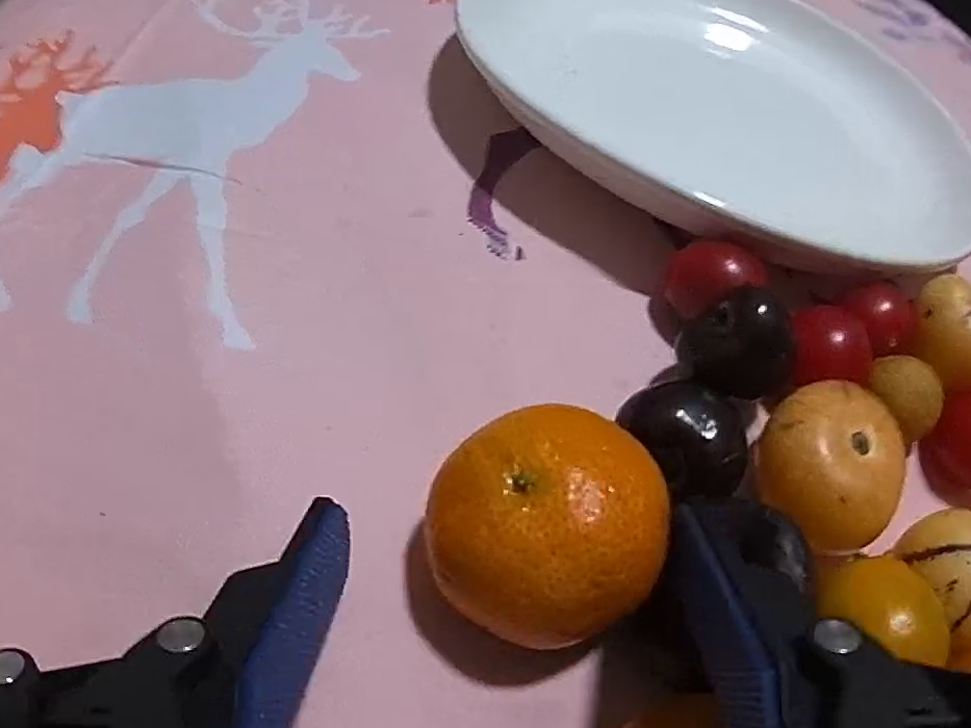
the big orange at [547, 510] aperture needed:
4.5 centimetres
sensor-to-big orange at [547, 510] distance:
10.4 centimetres
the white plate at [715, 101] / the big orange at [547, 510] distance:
23.9 centimetres
